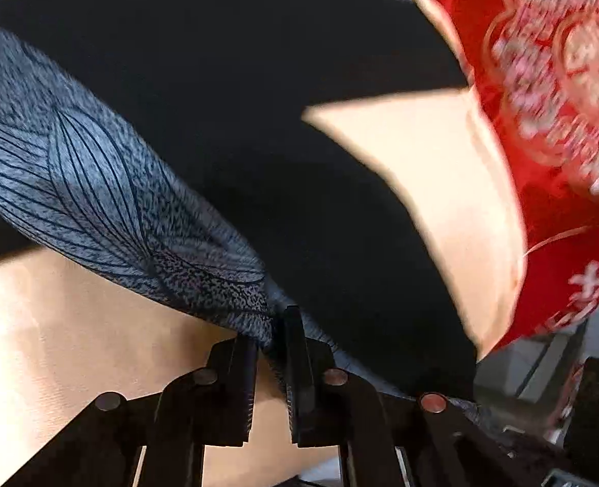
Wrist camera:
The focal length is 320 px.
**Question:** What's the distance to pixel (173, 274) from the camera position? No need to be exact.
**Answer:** roughly 12 centimeters

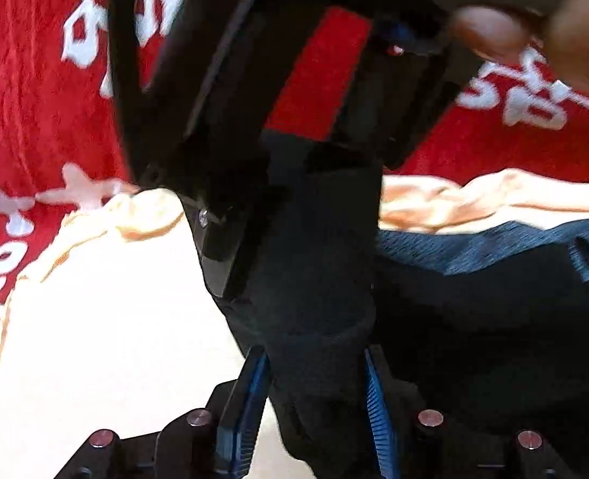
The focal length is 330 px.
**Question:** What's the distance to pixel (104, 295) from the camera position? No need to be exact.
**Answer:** roughly 28 centimeters

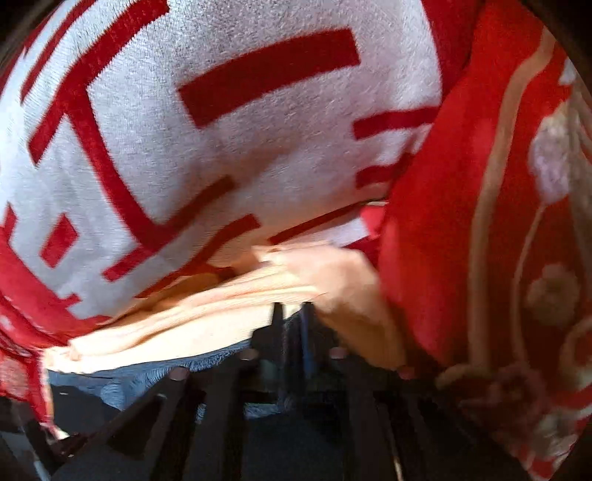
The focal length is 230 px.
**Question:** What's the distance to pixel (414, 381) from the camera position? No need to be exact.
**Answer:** roughly 7 centimeters

